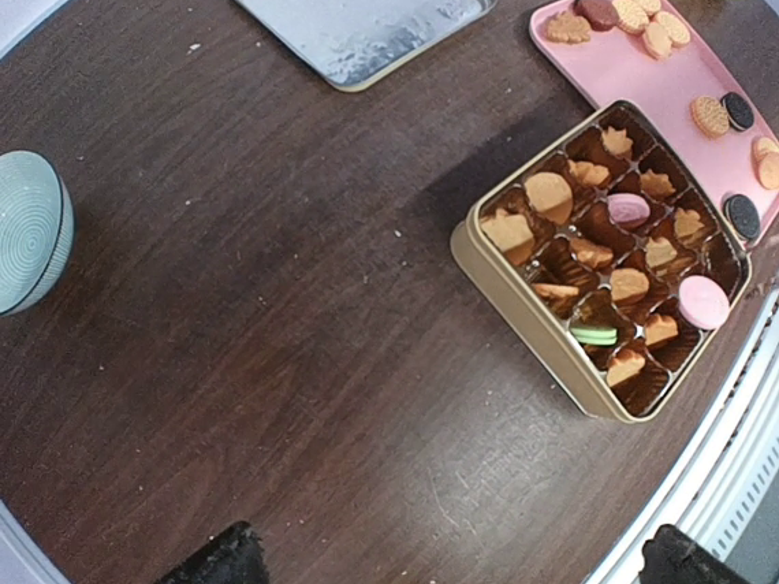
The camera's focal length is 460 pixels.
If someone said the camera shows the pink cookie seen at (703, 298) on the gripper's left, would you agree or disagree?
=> disagree
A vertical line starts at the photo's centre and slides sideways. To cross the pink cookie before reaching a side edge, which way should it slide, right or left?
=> right
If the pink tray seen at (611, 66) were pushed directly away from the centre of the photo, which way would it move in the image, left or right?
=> right
